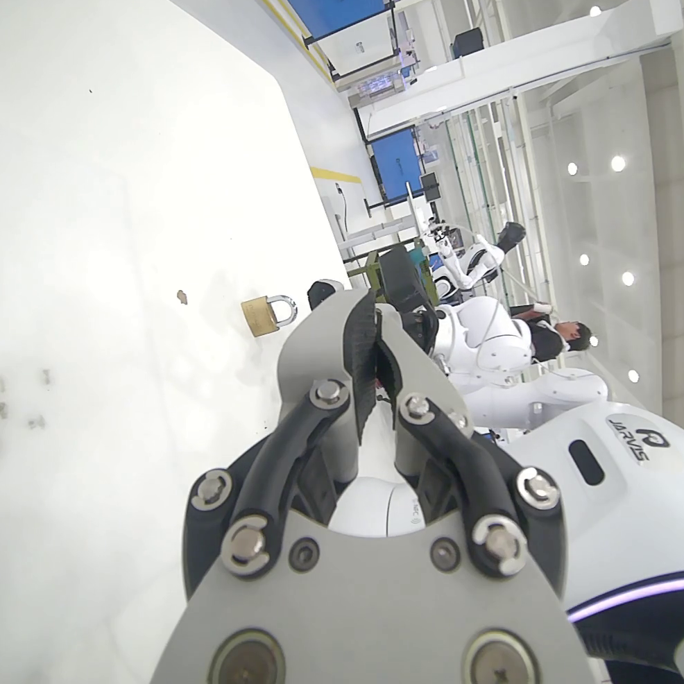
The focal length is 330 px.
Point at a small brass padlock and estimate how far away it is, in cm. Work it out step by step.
Pixel: (260, 316)
Edge pixels: (265, 296), (276, 329)
Size in the image = √((276 − 265)² + (329 − 296)²) = 35 px
Physical size ≈ 4.2 cm
Distance = focal length × physical size / size in the image = 330 × 4.2 / 35 = 39.6 cm
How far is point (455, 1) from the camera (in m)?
4.607
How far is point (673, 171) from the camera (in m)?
3.286
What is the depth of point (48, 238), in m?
0.202
